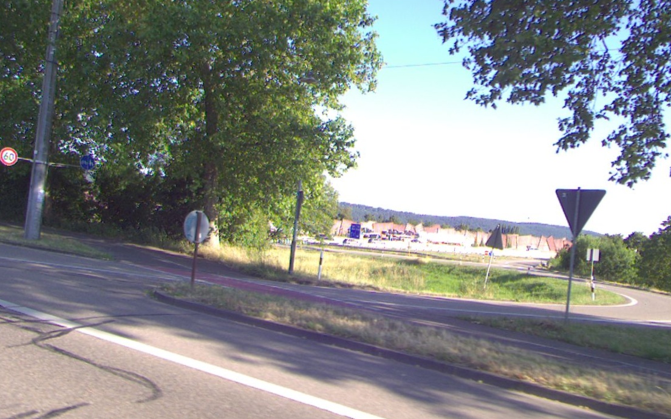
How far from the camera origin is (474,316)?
1469 cm

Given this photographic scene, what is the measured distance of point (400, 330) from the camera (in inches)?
367

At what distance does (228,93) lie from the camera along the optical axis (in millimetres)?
22459

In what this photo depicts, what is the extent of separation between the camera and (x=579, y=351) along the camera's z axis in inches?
401

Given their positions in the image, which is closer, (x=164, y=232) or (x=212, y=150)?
(x=212, y=150)

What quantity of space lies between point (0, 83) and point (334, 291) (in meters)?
20.0

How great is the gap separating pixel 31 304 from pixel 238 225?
2189 cm

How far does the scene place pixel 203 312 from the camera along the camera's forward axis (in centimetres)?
983

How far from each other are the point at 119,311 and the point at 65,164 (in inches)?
882

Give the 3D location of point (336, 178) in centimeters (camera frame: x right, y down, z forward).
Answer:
(7, -113, 2338)

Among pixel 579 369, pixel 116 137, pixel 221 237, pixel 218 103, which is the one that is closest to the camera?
pixel 579 369

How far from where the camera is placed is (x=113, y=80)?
73.2ft

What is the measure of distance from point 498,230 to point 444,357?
1817 centimetres

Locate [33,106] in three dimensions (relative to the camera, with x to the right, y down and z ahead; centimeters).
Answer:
(-1305, -427, 2728)

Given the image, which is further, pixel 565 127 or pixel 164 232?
pixel 164 232

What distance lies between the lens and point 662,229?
69001 millimetres

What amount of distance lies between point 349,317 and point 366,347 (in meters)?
2.40

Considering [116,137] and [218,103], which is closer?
[218,103]

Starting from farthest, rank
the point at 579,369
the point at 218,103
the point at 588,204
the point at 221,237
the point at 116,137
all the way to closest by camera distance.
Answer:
the point at 221,237, the point at 116,137, the point at 218,103, the point at 588,204, the point at 579,369

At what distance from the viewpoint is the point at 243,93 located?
24456 millimetres

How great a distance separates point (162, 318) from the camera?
353 inches

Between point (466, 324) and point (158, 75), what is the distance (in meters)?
15.0

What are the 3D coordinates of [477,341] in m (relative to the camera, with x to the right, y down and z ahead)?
(2.42, 2.15, 9.93)
